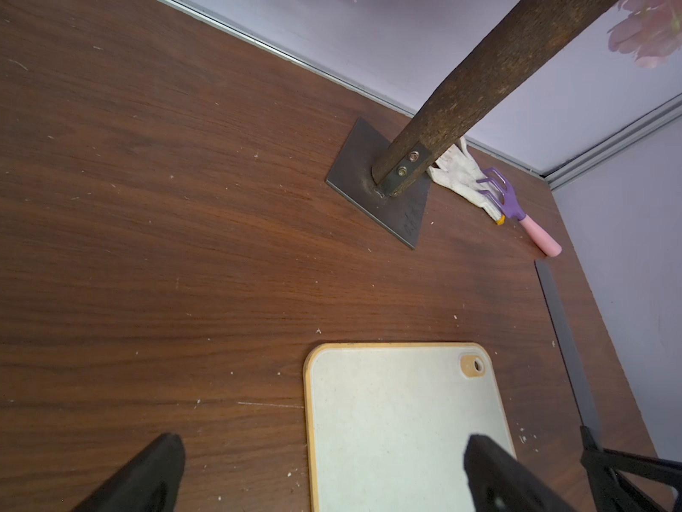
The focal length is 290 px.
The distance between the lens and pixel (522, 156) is 26.5 in.
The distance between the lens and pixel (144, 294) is 8.1 in.
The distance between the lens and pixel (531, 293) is 19.3 in.
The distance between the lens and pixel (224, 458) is 7.5 in.
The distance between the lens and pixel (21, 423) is 5.9 in.
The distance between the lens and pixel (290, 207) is 12.0 in.
